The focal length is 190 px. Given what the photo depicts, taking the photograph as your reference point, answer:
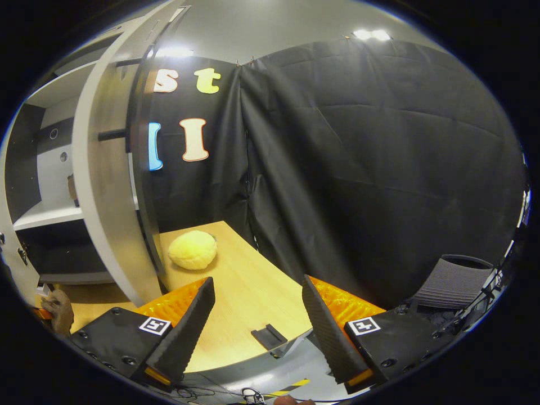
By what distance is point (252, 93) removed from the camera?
915 mm

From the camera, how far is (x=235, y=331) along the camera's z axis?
333 millimetres

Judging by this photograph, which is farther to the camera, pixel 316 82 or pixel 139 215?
pixel 316 82

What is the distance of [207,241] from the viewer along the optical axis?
0.575 m

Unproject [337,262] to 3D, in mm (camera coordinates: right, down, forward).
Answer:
(324, 320, 767)

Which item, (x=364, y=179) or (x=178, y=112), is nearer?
(x=364, y=179)

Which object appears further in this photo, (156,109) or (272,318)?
(156,109)

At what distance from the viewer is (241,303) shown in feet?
1.424

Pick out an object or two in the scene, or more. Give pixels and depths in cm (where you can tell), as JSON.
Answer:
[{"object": "dark grey chair", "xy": [453, 278]}, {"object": "round yellow plush cushion", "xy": [192, 250], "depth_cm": 52.3}]

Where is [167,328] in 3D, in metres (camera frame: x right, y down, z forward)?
(-0.051, 0.073, 0.057)

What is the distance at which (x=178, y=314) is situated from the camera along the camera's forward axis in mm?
77

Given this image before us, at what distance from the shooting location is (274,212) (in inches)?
37.19

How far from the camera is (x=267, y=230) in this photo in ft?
3.106

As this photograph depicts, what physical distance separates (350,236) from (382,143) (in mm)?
455

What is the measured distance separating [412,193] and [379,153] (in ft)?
0.689

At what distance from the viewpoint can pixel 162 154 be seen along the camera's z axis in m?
0.741

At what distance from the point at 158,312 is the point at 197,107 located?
1.099 meters

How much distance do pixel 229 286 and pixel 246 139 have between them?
893mm
